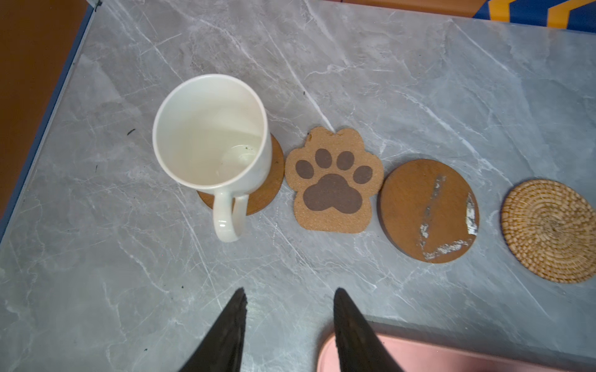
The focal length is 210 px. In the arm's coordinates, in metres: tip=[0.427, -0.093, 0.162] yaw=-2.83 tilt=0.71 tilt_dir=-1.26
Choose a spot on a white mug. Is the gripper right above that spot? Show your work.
White mug: at (212, 117)
Spot straight below the gripper: (288, 264)
Gap right in the picture ≈ -0.071 m
Gap up in the picture ≈ 0.130 m
Picture right, in the arm's axes = (cos(yaw), sin(yaw)) = (cos(-2.83), sin(-2.83)) = (-0.952, -0.307)
Picture up, in the arm's axes = (-sin(yaw), cos(yaw)) = (0.307, -0.952)
Move = gap right × picture right + gap up × picture up = -0.071 × (-0.952, -0.307) + 0.130 × (0.307, -0.952) = (0.108, -0.102) m
Goal = tip + move = (0.427, -0.093) + (0.108, -0.102) = (0.535, -0.195) m
Length of the move = √(0.108² + (-0.102)²) = 0.149 m
Lined up (within 0.02 m)? 0.149 ≥ 0.02, so no
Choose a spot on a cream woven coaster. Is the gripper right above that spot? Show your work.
Cream woven coaster: at (530, 230)
Spot straight below the gripper: (288, 264)
Gap right in the picture ≈ 0.272 m
Gap up in the picture ≈ 0.033 m
Picture right, in the arm's axes = (cos(yaw), sin(yaw)) = (cos(-2.83), sin(-2.83)) = (-0.952, -0.307)
Picture up, in the arm's axes = (-sin(yaw), cos(yaw)) = (0.307, -0.952)
Move = gap right × picture right + gap up × picture up = 0.272 × (-0.952, -0.307) + 0.033 × (0.307, -0.952) = (-0.249, -0.115) m
Goal = tip + move = (0.427, -0.093) + (-0.249, -0.115) = (0.178, -0.208) m
Length of the move = √((-0.249)² + (-0.115)²) = 0.274 m
Lined up (within 0.02 m)? 0.274 ≥ 0.02, so no
